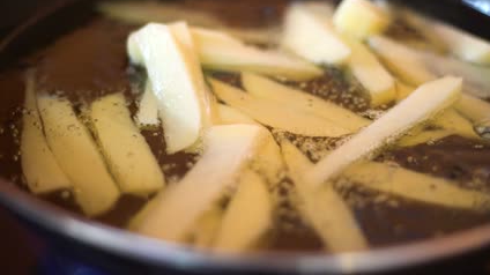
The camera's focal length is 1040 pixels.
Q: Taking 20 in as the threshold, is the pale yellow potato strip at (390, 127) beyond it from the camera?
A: No.
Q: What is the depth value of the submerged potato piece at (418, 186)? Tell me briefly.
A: 15.2 in.
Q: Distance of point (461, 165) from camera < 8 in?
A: No.
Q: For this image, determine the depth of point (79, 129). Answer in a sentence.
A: I'd say 16.0 in.
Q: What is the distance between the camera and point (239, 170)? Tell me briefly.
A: Depth: 15.1 in.
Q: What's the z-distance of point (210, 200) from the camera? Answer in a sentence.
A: Point (210, 200) sits about 14.5 in away.
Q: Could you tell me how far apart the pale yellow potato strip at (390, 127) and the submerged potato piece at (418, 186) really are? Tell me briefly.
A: Just about 1.3 in.
